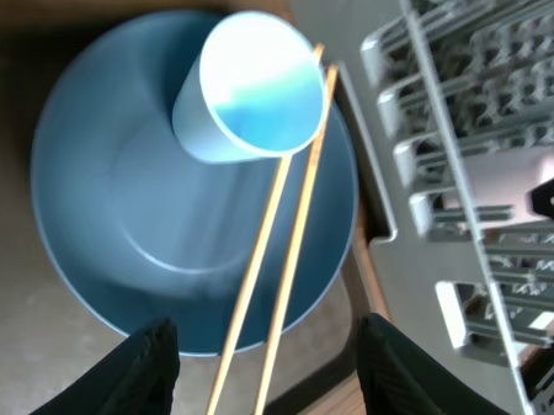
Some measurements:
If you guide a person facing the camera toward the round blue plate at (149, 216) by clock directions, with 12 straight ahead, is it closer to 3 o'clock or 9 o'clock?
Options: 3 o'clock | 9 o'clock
3 o'clock
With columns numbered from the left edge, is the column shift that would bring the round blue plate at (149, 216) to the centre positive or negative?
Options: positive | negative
positive
